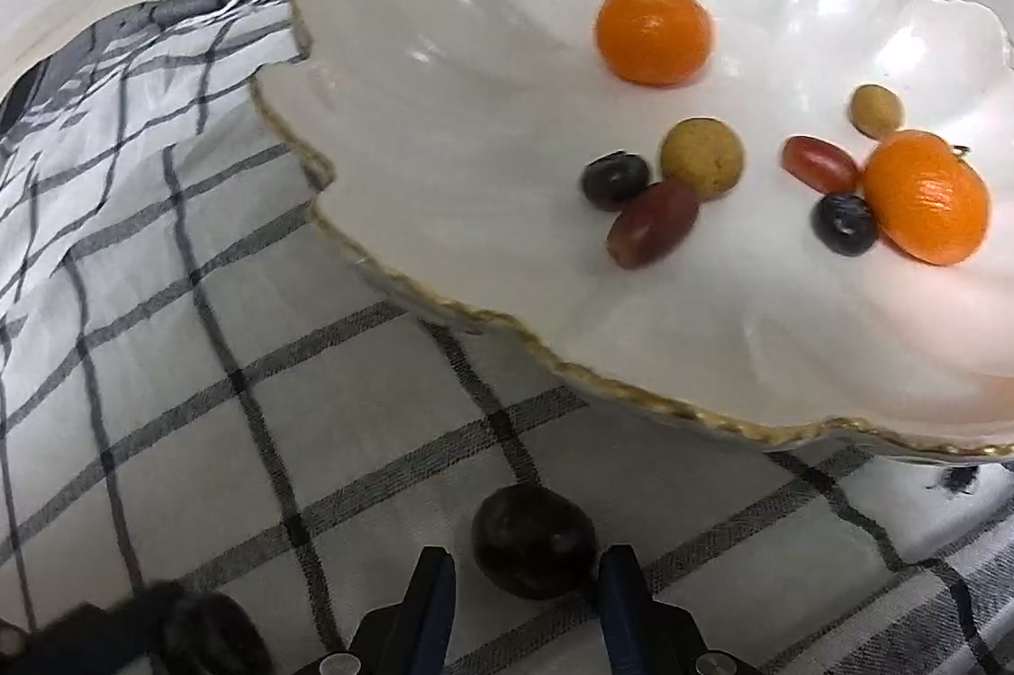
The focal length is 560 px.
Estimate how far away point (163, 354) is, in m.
0.163
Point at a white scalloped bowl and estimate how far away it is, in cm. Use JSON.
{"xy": [450, 103], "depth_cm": 17.4}
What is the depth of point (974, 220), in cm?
12.1
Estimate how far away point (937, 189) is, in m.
0.123
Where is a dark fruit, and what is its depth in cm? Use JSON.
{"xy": [535, 542], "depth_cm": 11.6}
